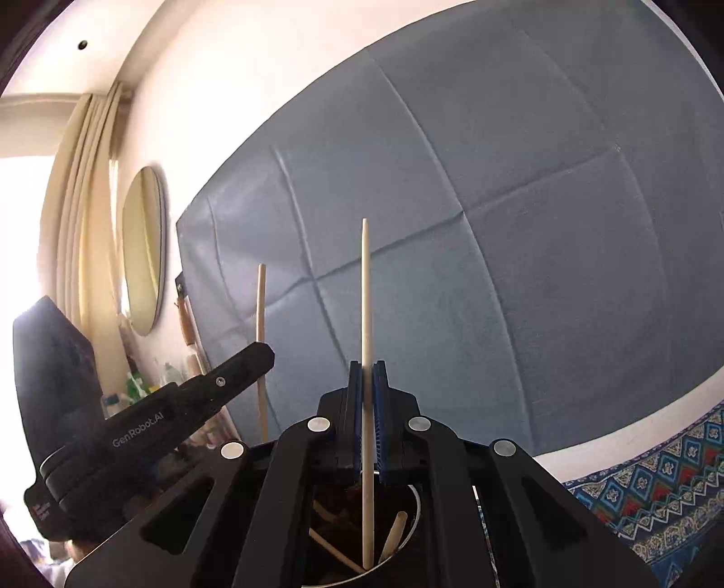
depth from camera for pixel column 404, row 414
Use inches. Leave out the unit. 3.4
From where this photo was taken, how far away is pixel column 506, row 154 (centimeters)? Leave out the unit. 23.8
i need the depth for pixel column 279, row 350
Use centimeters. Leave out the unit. 42.6
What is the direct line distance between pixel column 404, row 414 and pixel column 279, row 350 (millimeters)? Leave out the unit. 370
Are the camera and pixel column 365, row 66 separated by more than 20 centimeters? Yes
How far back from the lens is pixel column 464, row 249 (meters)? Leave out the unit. 0.276
